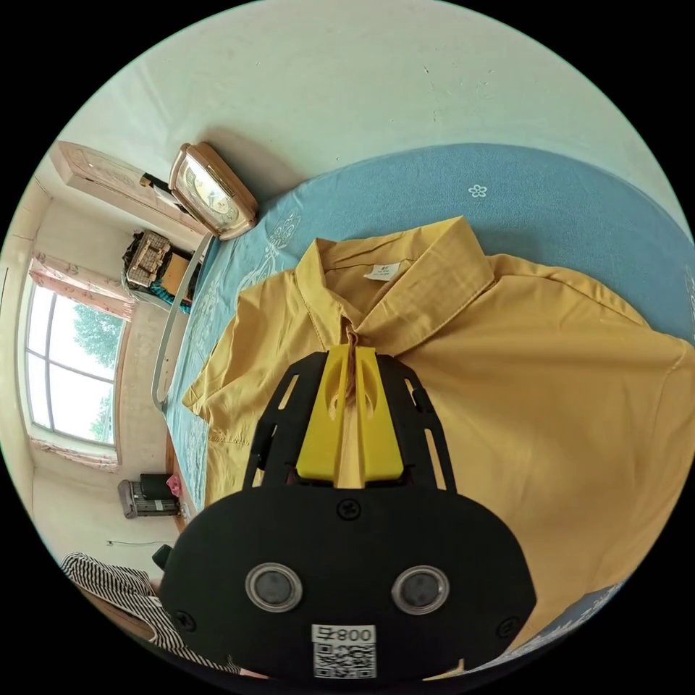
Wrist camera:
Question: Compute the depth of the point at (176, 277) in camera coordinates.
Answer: 1.462 m, roughly.

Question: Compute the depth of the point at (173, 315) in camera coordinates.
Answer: 0.626 m, roughly.

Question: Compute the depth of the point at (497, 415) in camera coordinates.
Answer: 0.118 m, roughly.

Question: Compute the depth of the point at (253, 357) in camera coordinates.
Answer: 0.288 m, roughly.

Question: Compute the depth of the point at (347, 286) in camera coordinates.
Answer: 0.215 m, roughly.

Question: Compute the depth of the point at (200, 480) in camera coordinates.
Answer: 0.370 m, roughly.

